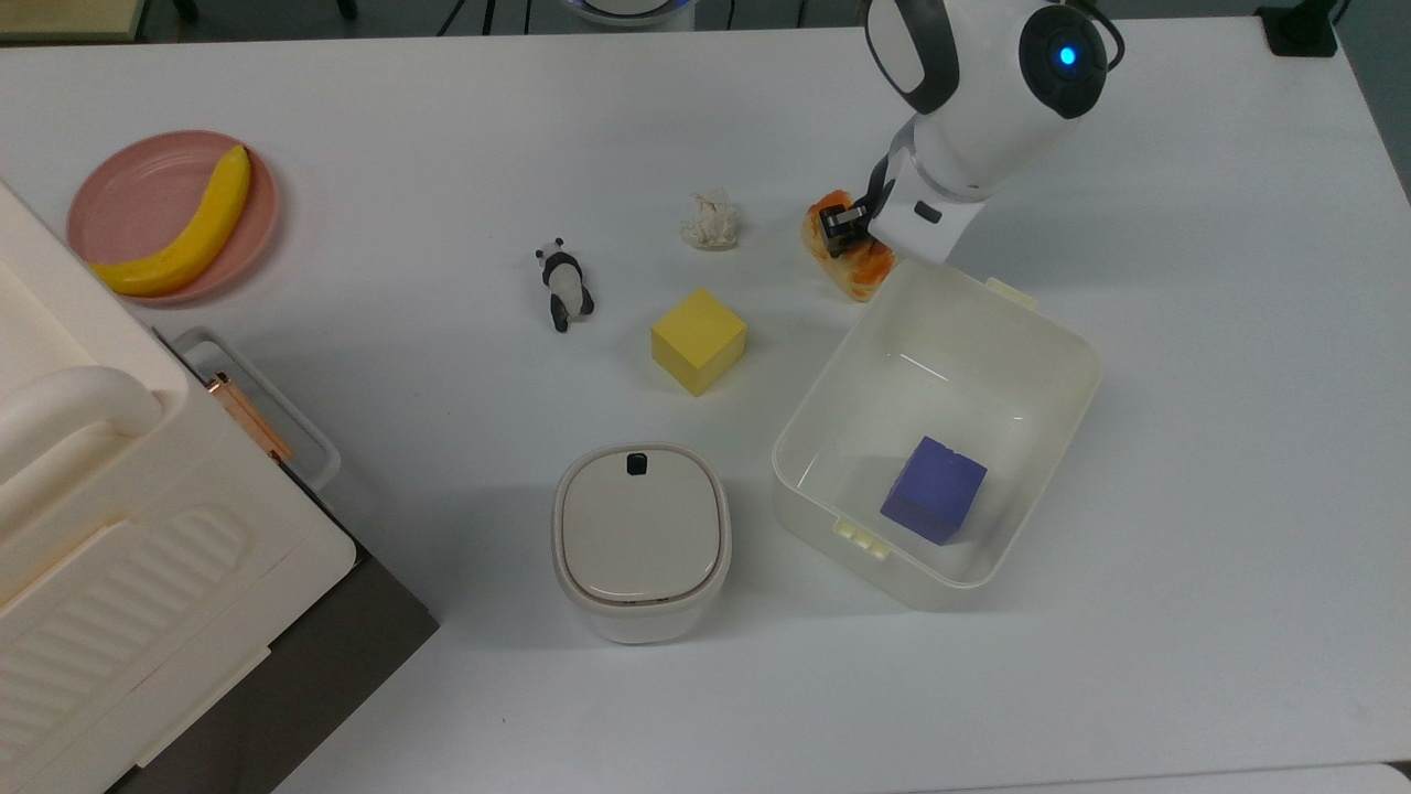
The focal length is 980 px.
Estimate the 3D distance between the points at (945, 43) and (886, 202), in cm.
12.8
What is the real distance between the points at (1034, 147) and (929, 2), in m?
0.120
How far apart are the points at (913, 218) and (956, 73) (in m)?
0.119
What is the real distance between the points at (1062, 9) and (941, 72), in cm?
8.2
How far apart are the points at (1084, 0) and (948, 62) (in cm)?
13.2
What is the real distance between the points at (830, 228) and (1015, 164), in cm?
20.4
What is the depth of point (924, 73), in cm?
67.2
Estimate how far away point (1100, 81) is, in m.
0.639
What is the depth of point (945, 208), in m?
0.750
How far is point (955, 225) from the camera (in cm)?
75.2
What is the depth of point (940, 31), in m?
0.658
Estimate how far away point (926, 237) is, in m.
0.750
